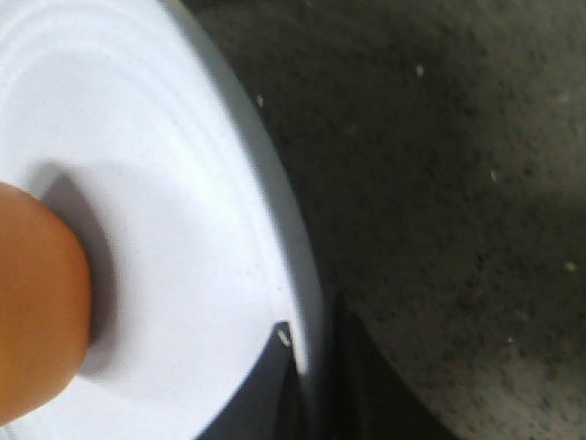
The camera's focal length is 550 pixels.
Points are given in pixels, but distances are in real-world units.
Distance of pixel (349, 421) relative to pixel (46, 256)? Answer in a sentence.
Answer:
I'd say 11.5 cm.
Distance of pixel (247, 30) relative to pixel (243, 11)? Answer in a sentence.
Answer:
I'd say 0.8 cm.
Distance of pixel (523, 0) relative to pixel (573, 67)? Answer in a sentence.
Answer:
I'd say 2.6 cm.
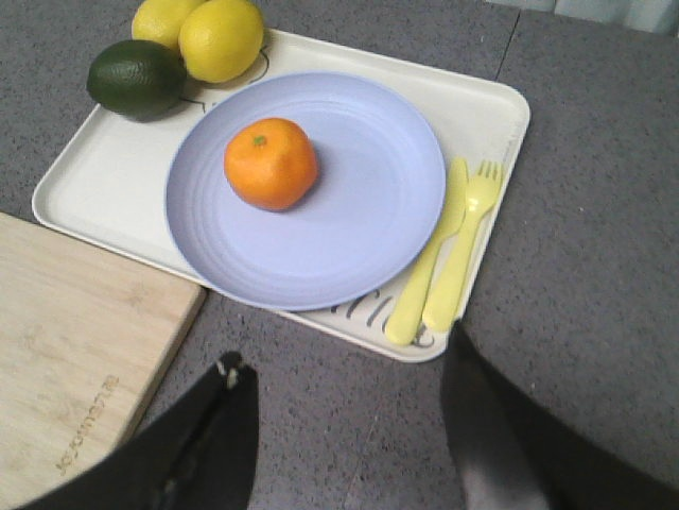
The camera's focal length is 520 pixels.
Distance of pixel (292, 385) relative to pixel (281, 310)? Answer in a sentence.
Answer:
I'd say 5.5 cm.
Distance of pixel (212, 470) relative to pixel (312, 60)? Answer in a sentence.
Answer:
I'd say 48.3 cm.
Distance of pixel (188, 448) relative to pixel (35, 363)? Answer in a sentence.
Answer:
I'd say 38.2 cm.
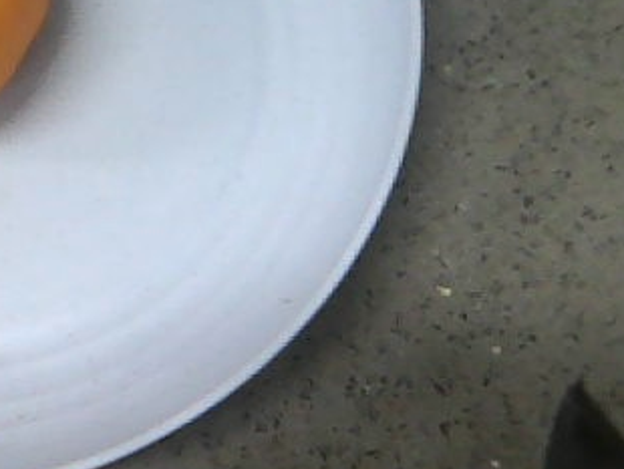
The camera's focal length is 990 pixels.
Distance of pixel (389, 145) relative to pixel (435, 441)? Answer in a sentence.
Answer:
I'd say 7.1 cm.
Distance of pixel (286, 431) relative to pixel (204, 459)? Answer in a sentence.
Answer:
I'd say 2.1 cm.
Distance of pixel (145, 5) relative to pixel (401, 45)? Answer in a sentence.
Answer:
I'd say 7.2 cm.
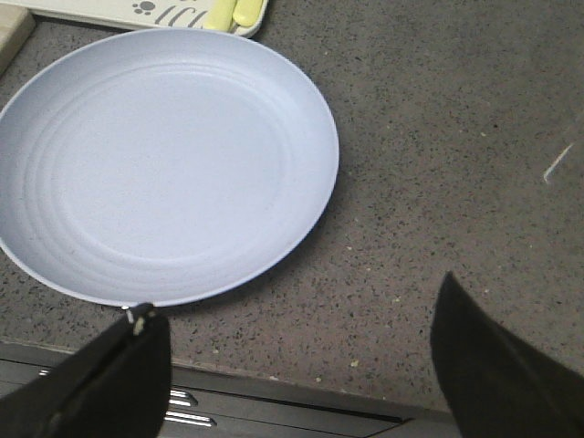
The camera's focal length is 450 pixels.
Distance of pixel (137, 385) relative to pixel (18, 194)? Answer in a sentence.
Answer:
I'd say 24.4 cm.
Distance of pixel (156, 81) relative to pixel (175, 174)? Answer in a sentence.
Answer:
I'd say 8.9 cm.
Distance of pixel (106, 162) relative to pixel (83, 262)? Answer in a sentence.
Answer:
I'd say 7.8 cm.
